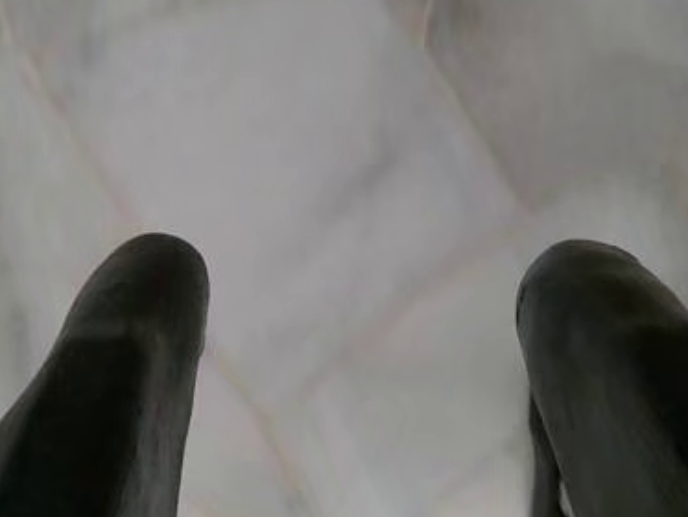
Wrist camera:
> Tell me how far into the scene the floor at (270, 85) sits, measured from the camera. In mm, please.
644
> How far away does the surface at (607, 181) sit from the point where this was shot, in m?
0.638
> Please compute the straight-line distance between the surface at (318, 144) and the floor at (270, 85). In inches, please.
2.6
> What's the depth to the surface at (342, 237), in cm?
64.0
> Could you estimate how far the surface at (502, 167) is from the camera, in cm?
64.0
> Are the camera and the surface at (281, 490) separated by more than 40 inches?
no
